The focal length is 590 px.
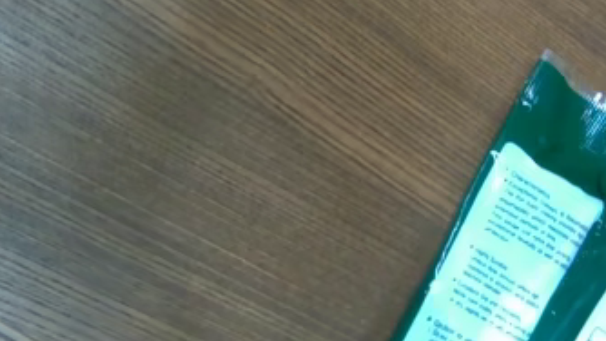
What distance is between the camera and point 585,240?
24.8 centimetres

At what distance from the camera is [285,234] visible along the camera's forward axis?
0.766 feet

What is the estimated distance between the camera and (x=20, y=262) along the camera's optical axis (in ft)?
0.703

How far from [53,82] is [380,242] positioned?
140mm

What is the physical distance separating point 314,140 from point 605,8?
0.478ft

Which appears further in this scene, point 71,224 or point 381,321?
point 381,321

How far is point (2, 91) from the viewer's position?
212 millimetres

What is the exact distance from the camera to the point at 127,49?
22.0 centimetres

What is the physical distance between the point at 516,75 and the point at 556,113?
0.079 ft

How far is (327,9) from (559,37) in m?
0.105

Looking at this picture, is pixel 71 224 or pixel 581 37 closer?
pixel 71 224

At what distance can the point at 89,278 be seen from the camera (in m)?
0.219

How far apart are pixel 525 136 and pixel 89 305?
18.8 centimetres

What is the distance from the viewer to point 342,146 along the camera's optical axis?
0.778ft

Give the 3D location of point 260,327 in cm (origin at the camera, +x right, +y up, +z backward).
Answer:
(-1.7, -6.2, -23.2)

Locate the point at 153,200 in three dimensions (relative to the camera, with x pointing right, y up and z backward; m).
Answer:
(-0.056, -0.011, -0.223)

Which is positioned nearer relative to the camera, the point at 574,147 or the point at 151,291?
the point at 151,291

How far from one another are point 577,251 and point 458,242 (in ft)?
0.176

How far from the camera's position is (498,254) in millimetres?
240

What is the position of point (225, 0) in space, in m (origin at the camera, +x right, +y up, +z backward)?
(-0.030, 0.065, -0.227)

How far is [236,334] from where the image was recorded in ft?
0.757
